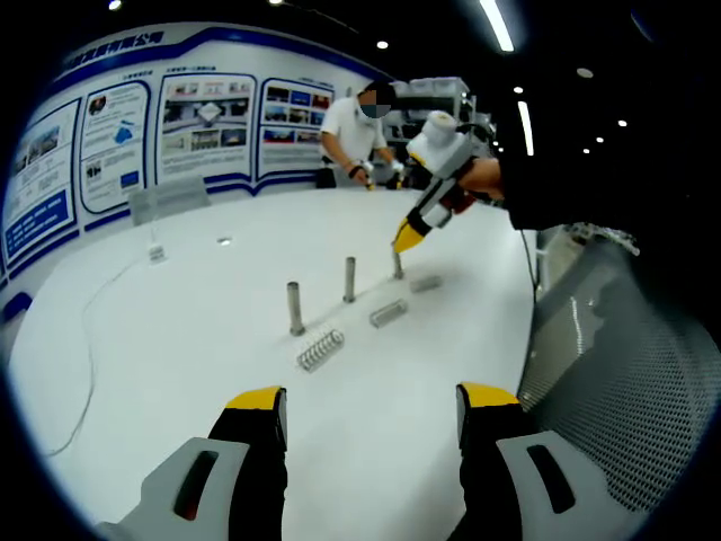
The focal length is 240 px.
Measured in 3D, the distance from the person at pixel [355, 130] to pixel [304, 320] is 141 centimetres.
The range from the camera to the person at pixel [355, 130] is 129 centimetres.
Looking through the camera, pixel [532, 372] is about 22 centimetres away.
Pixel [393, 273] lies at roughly 39 centimetres from the camera.
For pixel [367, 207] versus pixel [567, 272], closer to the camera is pixel [567, 272].
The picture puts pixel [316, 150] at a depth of 245 centimetres.
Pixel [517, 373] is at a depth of 20 centimetres.
